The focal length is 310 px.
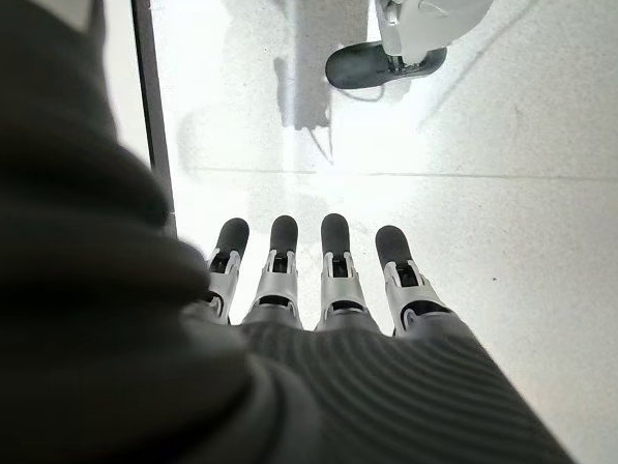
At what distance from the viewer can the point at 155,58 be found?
0.501 m

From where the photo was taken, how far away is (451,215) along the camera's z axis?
522 millimetres

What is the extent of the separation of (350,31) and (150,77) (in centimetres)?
33.1

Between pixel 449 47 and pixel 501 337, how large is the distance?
0.481 metres

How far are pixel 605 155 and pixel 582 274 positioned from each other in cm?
18.5

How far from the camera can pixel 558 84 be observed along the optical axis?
45.0 centimetres

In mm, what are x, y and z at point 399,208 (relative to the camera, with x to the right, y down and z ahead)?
(150, -40, 533)

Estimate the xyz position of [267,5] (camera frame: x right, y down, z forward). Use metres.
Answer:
(-0.067, -0.362, 0.485)

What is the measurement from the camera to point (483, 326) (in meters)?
0.566

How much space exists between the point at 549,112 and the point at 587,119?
5.2 centimetres

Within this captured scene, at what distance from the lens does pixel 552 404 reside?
596 mm

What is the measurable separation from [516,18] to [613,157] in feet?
0.793

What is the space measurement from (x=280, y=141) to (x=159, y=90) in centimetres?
22.6

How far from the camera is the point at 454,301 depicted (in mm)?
560

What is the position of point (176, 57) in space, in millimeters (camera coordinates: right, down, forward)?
(-231, -304, 516)

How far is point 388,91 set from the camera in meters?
0.494

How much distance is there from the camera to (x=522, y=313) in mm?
550

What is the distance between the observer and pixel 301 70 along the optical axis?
510mm
